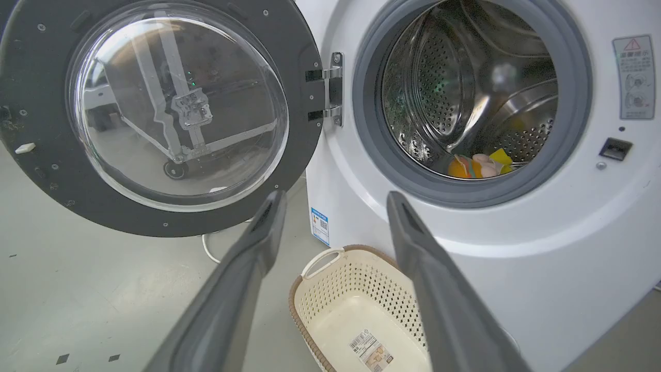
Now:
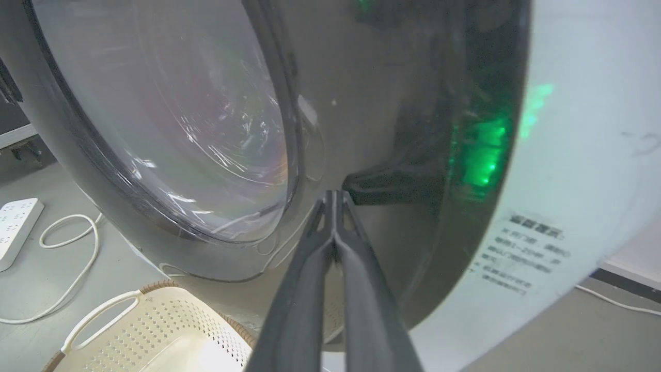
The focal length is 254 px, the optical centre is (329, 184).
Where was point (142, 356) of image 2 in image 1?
[328, 303]
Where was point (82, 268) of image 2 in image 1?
hidden
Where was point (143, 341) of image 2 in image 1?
[331, 290]
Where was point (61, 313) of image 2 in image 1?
hidden
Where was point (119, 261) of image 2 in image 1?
[295, 238]
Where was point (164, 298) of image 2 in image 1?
[353, 260]
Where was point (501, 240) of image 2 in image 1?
out of view
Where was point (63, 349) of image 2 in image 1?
[302, 275]
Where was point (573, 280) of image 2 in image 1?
out of view
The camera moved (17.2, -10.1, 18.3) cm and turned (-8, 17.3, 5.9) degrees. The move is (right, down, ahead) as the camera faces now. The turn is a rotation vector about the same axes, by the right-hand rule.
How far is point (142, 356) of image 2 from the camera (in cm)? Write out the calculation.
In image 1: (328, 303)
Lens distortion: too large to triangulate
Depth by eye ~ 43.5 cm
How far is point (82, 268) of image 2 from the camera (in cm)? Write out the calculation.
In image 1: hidden, so can't triangulate
Depth by eye ~ 58.3 cm
